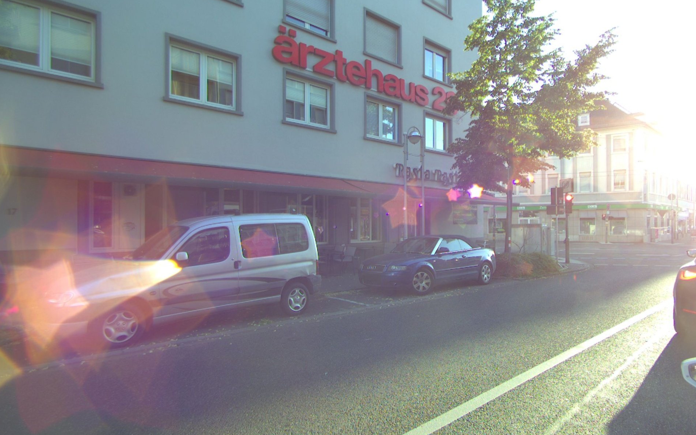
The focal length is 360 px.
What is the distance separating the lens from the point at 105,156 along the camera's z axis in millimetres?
8218

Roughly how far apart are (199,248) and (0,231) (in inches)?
171

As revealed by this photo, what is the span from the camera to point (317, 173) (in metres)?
12.0

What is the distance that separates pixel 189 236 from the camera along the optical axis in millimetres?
5353

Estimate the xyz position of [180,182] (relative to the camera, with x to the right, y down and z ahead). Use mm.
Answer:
(-3588, -713, 7707)

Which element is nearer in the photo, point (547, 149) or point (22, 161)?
point (22, 161)

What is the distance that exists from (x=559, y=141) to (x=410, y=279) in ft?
21.5

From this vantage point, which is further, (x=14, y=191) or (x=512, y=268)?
(x=512, y=268)

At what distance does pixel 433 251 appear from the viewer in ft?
29.1

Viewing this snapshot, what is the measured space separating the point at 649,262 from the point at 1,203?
20545mm

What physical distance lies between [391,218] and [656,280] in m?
8.24

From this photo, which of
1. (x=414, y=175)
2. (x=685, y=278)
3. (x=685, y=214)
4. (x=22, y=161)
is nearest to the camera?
(x=685, y=278)

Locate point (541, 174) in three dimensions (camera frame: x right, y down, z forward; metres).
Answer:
(21.21, -4.51, 39.30)

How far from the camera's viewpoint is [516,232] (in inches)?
570

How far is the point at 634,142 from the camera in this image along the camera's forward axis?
35.5m

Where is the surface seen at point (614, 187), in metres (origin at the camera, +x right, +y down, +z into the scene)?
(26.98, -2.87, 36.24)

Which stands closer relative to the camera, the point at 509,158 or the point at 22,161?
the point at 22,161

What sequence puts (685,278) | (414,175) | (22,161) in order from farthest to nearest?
1. (414,175)
2. (22,161)
3. (685,278)

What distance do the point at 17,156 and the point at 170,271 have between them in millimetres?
4421

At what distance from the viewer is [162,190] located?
938 centimetres

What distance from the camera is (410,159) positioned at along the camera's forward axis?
590 inches

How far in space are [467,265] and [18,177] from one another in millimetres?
10388

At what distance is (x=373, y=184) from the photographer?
12.6m
